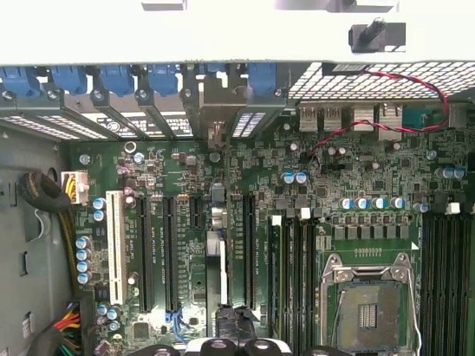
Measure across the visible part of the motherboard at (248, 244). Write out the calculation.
Physical size ≈ 27.3 cm
Edge pixels: (78, 248), (424, 241)
Apparent size = √((424 - 78)² + (248 - 241)²) = 346 px
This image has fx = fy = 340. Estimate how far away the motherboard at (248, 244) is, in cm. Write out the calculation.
Depth = focal length · physical size / apparent size = 340 · 27.3 / 346 = 26.8 cm
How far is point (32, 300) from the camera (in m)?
0.216
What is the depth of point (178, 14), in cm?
11.1
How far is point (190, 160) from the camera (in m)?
0.262
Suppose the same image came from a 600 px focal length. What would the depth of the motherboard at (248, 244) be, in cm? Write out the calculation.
Depth = focal length · physical size / apparent size = 600 · 27.3 / 346 = 47.3 cm
